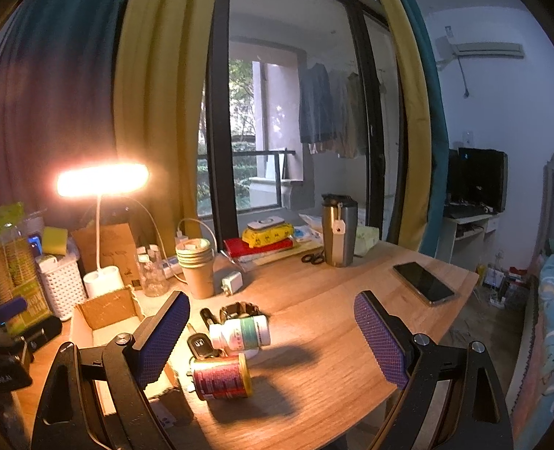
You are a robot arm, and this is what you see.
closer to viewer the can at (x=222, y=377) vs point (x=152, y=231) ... The can at (x=222, y=377)
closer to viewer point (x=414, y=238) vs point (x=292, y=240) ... Point (x=292, y=240)
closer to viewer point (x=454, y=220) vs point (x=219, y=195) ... Point (x=219, y=195)
